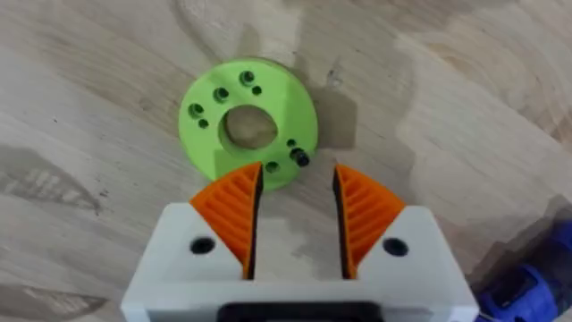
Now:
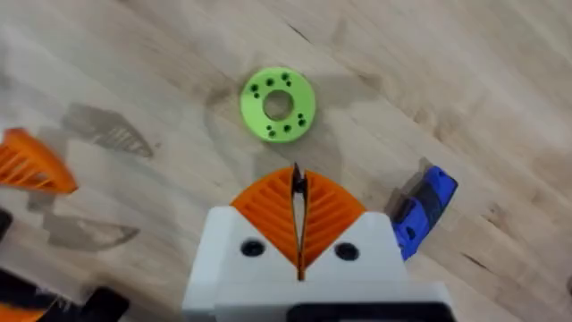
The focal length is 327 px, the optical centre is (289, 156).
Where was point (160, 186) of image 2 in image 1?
[121, 247]
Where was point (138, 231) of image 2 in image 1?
[105, 300]
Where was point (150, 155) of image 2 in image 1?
[96, 207]
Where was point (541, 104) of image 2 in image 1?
out of view
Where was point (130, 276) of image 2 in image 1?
out of view
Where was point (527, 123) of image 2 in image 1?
out of view
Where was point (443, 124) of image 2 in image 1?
out of view
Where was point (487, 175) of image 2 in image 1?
out of view
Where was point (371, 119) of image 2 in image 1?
[464, 136]
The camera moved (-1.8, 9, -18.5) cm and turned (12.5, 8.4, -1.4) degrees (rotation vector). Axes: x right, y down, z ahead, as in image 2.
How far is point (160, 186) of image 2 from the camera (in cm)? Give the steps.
Match in image 1: (121, 247)
Lens distortion: small
Without the rotation = (121, 247) rotated by (-12.5, -8.4, 1.4) degrees = (30, 339)
Parallax in y = 339 - 186 = 153 px
Pixels from centre = 339 - 156 = 183 px
Depth = (focal length * move down - pixels from centre * move ahead) / parallax = (327 * 9 - 183 * (-18.5)) / 153 = (2943 - (-3385.5)) / 153 = 6328.5 / 153 = 41.4 cm
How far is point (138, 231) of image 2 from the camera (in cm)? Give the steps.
Match in image 1: (105, 300)
Lens distortion: small
Without the rotation = (105, 300) rotated by (-12.5, -8.4, 1.4) degrees = (-4, 413)
Parallax in y = 413 - 231 = 182 px
Pixels from centre = 413 - 156 = 257 px
Depth = (focal length * move down - pixels from centre * move ahead) / parallax = (327 * 9 - 257 * (-18.5)) / 182 = (2943 - (-4754.5)) / 182 = 7697.5 / 182 = 42.3 cm
